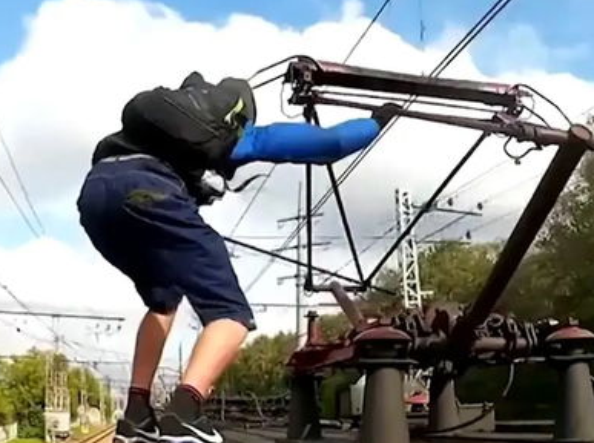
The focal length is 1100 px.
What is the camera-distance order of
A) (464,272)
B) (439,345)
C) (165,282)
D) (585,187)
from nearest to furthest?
(165,282) < (439,345) < (585,187) < (464,272)

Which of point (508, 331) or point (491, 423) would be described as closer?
point (508, 331)

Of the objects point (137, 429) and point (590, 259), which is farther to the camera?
point (590, 259)

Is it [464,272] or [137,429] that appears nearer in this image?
[137,429]

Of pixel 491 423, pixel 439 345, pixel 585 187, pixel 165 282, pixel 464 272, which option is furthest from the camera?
pixel 464 272

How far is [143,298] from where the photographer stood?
3449 mm

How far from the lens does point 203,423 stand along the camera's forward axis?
3238mm

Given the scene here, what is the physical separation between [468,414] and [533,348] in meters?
1.88

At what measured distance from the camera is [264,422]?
12792mm

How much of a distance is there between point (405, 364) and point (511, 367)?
1.62 meters

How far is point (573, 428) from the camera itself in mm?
4433

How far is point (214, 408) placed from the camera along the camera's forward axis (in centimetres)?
1650

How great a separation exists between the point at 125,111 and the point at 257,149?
40 cm

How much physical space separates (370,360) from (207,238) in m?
1.08

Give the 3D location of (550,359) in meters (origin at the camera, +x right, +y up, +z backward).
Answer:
(1.09, -0.59, -4.71)

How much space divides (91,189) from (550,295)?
3478cm

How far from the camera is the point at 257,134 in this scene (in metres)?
3.27

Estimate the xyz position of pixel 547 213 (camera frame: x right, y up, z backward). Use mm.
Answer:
(951, 29, -4183)

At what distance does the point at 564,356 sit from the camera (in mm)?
4599

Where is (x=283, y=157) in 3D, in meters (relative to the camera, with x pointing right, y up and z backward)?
(-0.04, 0.19, -3.29)

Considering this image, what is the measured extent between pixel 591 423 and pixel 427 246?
6754 centimetres

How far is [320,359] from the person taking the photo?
5966 mm

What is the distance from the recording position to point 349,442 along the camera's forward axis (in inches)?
249
